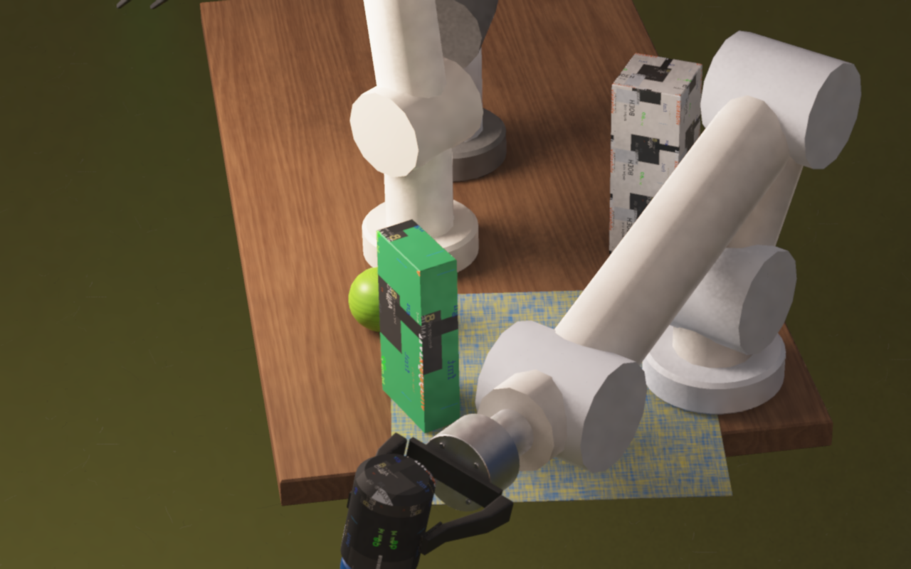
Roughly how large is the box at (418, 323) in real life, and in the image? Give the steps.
Real size ≈ 19.0 cm
Edges: (415, 222), (423, 431)
Apparent size = √((423 - 415)² + (431 - 222)²) = 209 px
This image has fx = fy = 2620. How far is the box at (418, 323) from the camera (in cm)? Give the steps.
Depth = focal length · real size / apparent size = 2620 · 19.0 / 209 = 238.2 cm
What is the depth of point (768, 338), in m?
2.366
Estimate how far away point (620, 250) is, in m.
2.253
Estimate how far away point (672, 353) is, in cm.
239.3
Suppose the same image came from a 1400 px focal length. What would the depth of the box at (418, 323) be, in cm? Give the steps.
Depth = focal length · real size / apparent size = 1400 · 19.0 / 209 = 127.3 cm
